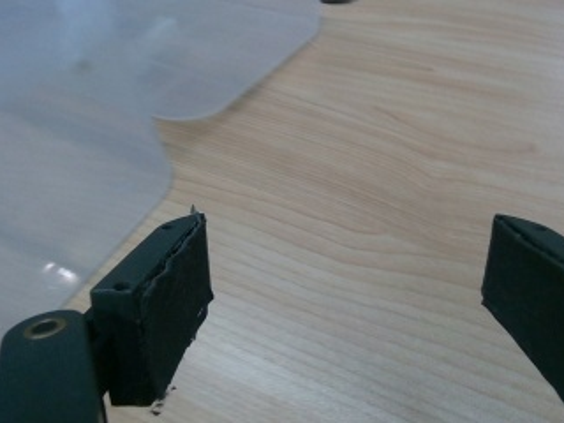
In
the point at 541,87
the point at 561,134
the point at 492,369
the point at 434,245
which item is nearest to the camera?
the point at 492,369

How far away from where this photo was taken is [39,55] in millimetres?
325

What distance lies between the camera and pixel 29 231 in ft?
0.675

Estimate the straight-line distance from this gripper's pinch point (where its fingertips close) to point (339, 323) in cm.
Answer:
6.3

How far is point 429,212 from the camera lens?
7.45 inches

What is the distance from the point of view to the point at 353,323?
15.8 cm

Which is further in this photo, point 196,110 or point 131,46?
point 131,46

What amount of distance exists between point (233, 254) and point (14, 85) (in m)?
0.236

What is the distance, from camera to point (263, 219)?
197 mm

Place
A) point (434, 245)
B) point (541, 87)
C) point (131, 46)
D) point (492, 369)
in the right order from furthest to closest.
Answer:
point (131, 46) > point (541, 87) > point (434, 245) > point (492, 369)

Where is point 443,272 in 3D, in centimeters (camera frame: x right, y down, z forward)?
(7.3, 2.8, 16.8)

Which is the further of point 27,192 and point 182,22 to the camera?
point 182,22

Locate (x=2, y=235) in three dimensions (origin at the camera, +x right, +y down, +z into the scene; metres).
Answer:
(-0.141, 0.012, 0.206)

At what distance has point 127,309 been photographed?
6.5 centimetres

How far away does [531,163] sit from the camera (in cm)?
20.3

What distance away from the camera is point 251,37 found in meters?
0.314

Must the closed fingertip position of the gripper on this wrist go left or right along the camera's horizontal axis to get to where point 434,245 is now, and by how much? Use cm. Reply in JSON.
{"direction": "right", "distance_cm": 5.4}

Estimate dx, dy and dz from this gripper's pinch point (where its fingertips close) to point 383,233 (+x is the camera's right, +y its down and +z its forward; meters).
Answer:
(0.032, 0.004, 0.073)

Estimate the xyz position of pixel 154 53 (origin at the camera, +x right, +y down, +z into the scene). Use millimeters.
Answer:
(-100, -125, 310)

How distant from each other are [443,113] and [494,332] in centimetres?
14.2

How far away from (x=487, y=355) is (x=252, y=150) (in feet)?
0.523

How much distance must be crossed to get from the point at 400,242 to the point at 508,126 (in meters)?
0.114

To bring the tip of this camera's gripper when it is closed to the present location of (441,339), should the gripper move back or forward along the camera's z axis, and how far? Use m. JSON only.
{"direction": "forward", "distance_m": 0.039}

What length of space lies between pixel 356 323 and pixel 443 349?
3.5 cm

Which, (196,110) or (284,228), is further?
(196,110)

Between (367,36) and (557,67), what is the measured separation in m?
0.141

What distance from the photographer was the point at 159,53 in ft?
1.016
